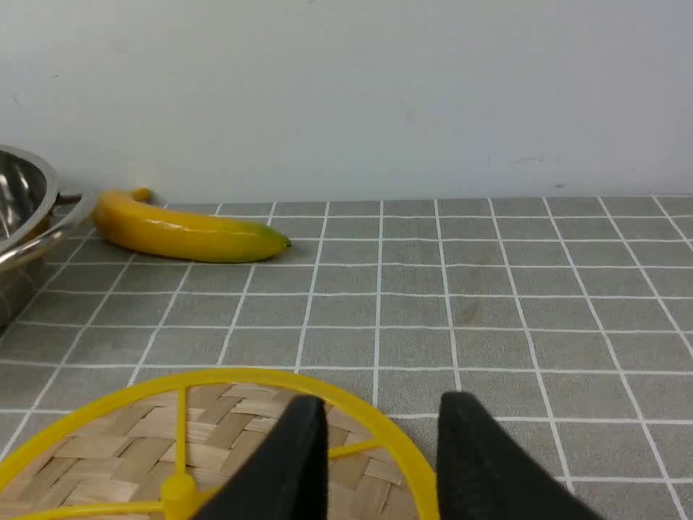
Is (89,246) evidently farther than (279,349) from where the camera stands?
Yes

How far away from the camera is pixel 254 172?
581 millimetres

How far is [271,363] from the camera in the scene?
39.6cm

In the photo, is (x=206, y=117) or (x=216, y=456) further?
(x=206, y=117)

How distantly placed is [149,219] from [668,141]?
0.425 metres

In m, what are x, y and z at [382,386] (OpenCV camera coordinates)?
(0.021, 0.073, 0.375)

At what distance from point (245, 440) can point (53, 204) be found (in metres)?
0.219

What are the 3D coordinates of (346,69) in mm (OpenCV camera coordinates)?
(0, -152, 526)

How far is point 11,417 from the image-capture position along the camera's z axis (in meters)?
0.366

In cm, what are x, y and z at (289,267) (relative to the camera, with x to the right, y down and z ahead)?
(-4.3, 0.6, 48.9)

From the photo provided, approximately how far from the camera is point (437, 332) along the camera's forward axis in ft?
1.365

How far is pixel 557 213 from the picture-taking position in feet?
1.794

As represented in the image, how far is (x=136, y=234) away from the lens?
49.7 cm

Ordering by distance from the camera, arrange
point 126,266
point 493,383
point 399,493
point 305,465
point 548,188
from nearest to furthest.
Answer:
point 305,465 → point 399,493 → point 493,383 → point 126,266 → point 548,188

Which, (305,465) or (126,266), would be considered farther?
(126,266)

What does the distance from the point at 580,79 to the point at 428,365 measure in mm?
282

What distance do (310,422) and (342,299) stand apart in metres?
0.351

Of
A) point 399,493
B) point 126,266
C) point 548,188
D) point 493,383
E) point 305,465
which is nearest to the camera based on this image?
point 305,465

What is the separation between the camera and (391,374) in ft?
1.258

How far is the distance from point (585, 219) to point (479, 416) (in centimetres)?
47.2

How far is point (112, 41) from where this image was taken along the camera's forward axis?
524 millimetres

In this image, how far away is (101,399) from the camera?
0.355 m

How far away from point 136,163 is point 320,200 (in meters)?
0.165
